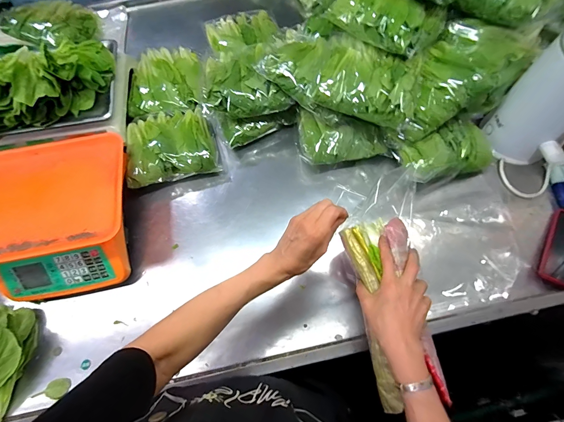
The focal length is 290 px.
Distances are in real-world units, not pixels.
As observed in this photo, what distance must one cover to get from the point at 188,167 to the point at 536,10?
0.678 m

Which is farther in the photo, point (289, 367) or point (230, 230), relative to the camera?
point (230, 230)

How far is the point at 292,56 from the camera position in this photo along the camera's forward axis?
23.52 inches

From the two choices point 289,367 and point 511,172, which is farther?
point 511,172

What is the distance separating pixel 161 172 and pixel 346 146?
0.395 metres

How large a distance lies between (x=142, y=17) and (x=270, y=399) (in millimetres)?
1064

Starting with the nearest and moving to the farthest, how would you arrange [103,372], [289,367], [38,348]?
[103,372]
[289,367]
[38,348]

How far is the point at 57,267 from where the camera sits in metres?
0.541

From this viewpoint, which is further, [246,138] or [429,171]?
[246,138]

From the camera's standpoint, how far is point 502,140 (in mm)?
618

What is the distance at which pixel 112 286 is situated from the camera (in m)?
0.576

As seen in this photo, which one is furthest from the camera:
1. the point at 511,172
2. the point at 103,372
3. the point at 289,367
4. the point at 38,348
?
the point at 511,172

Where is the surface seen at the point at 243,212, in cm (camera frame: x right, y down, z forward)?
(-8.4, 0.3, 64.9)

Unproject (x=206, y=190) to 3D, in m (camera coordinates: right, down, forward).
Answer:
(-0.170, -0.048, 0.670)

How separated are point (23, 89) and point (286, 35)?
0.582 meters

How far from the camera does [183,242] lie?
614 mm

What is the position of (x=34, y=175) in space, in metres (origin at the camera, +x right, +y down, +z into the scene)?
(-0.482, -0.070, 0.574)

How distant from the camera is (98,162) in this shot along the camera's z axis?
57.5cm

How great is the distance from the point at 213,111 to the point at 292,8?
603mm

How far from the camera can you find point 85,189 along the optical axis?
22.05 inches

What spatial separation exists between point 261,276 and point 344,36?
1.740ft

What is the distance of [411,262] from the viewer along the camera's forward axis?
45.6 cm

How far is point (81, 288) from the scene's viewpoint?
565 mm
